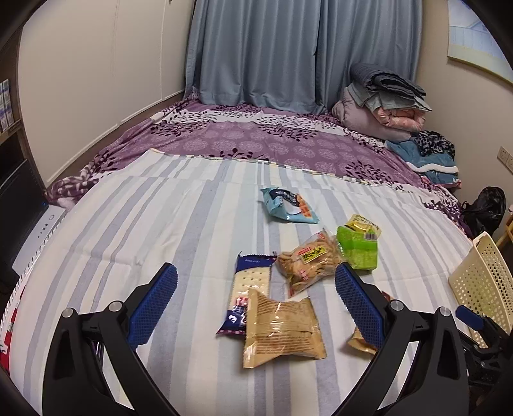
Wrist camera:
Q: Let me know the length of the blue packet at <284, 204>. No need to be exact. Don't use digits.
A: four inches
